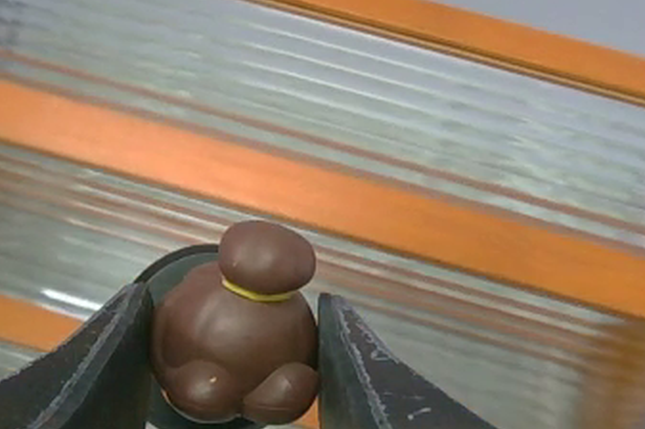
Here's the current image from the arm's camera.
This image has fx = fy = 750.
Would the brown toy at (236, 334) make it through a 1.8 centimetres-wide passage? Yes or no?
No.
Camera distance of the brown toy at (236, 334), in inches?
4.7 inches.
